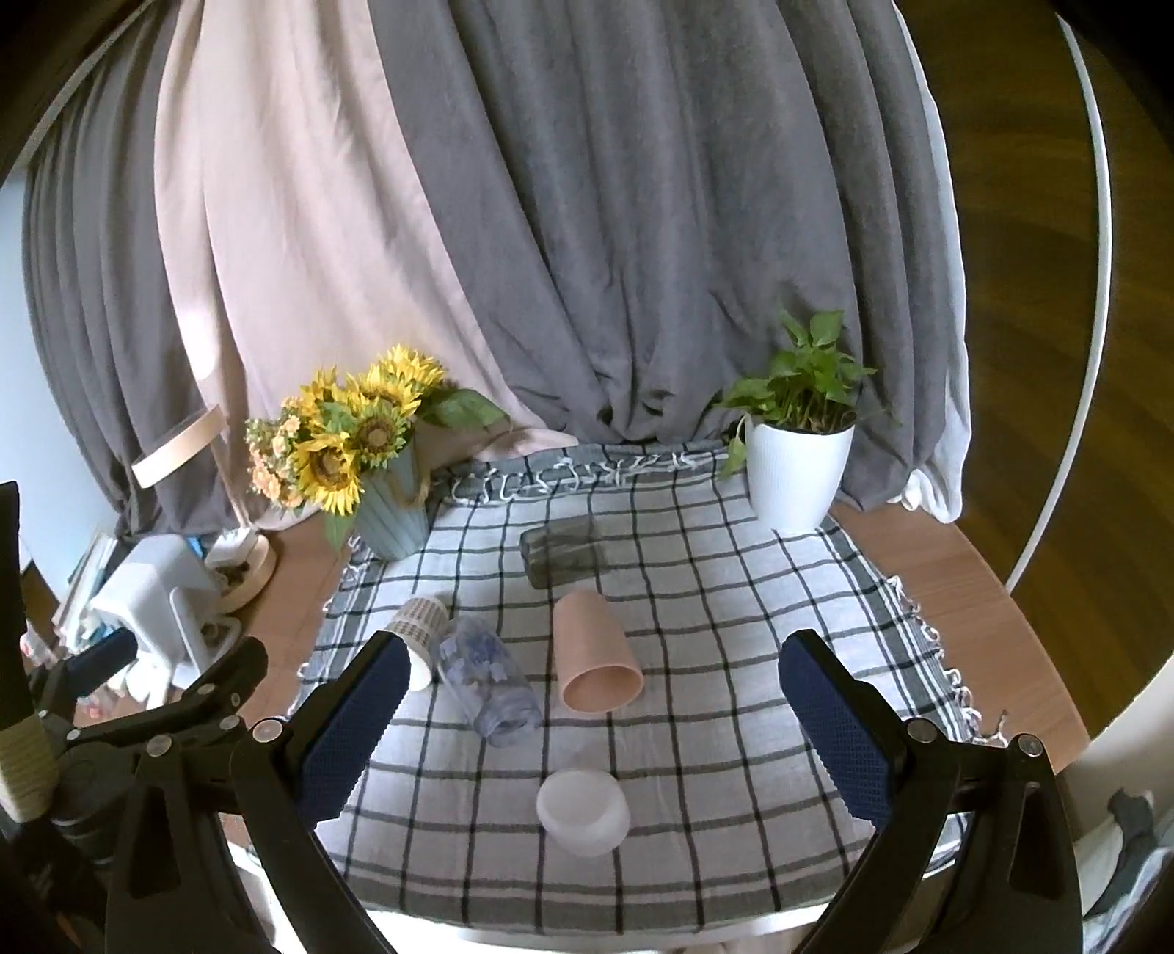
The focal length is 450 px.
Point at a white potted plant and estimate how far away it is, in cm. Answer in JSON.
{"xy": [797, 422], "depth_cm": 50.2}
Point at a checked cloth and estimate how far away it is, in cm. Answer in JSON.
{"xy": [743, 829], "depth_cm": 27.5}
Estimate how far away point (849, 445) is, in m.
0.473
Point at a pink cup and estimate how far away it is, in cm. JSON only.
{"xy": [596, 667], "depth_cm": 35.3}
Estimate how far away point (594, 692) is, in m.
0.395
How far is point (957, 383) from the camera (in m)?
0.447
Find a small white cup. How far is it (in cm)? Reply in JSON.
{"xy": [585, 813], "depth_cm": 26.3}
